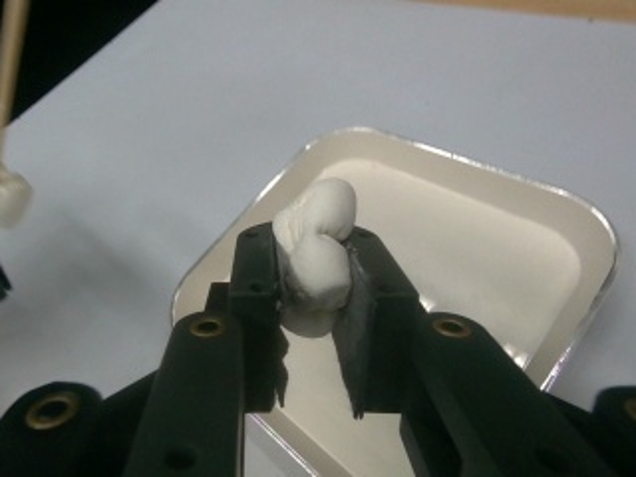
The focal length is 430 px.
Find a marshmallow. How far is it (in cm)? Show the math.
Location: (317, 261)
Opposite edges: (278, 254), (347, 259)
Apparent size = sqrt((347 - 278)**2 + (259 - 254)**2) = 69 px
Actual size ~ 1.5 cm
Depth = focal length * actual size / apparent size = 430 * 1.5 / 69 = 9.3 cm
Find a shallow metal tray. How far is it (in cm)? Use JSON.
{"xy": [583, 233], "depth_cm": 17.3}
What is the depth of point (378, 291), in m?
0.075
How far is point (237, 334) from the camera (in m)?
0.068
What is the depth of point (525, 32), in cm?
26.4
